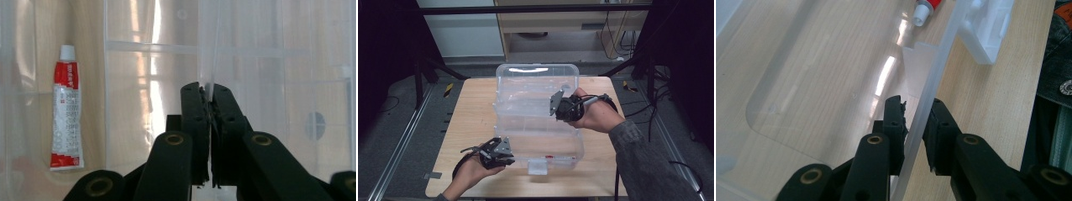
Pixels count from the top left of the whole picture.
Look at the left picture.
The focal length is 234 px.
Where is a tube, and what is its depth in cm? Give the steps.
Pixel: (66, 108)
Edges: (66, 45), (66, 169)
Size in pixels = 169 − 45 = 124 px
Real size ≈ 13.6 cm
Distance = focal length × real size ÷ size in pixels = 234 × 13.6 ÷ 124 = 25.7 cm
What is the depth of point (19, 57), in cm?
24.5
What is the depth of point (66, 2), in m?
0.264
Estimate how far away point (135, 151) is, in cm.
29.0
